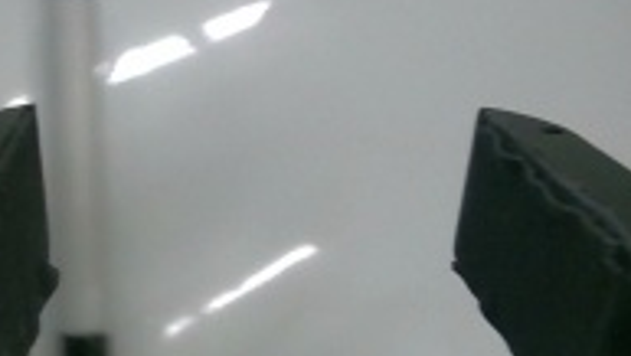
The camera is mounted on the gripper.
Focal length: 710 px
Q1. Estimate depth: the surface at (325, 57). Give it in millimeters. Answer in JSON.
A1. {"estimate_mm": 191}

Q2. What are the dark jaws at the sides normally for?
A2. Gripping and holding objects

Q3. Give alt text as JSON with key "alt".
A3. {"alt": "Two dark gripper jaws in front of a glossy pale grey surface with bright reflections and a blurry pale vertical rod at left"}

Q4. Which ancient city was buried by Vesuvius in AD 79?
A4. Pompeii

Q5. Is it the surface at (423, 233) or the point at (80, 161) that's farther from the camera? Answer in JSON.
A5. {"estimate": "surface at (423, 233)"}

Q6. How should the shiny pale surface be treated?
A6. Gently, to avoid scratching it

